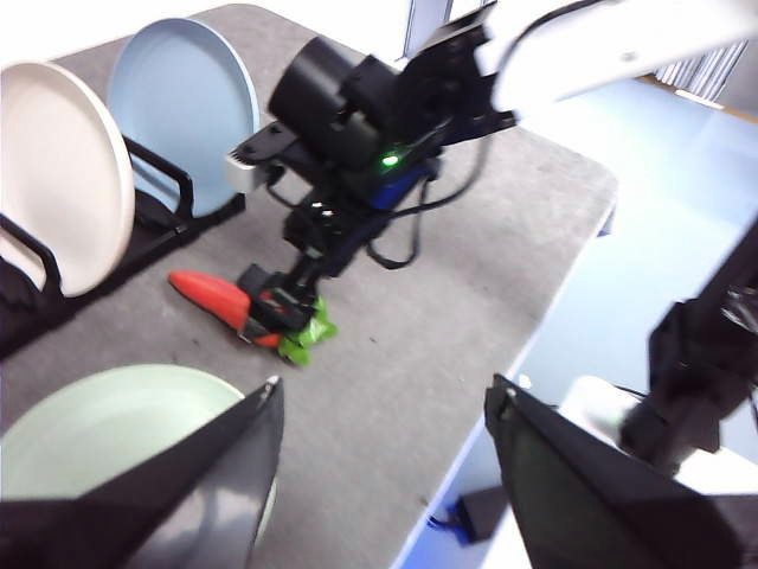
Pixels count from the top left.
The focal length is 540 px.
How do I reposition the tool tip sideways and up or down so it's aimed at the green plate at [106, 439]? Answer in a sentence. Shift 21.6 cm to the left and 18.4 cm down.
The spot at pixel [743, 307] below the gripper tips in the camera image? No.
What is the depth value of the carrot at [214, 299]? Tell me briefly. Estimated at 50.0 cm.
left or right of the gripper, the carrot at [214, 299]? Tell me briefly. Left, as far as I can tell.
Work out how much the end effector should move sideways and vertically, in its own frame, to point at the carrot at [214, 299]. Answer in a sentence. To line the gripper up with the carrot at [214, 299] in its own frame, it should move 16.0 cm to the left and 11.5 cm down.
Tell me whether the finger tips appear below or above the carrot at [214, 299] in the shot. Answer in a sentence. The finger tips appear below the carrot at [214, 299] in the shot.
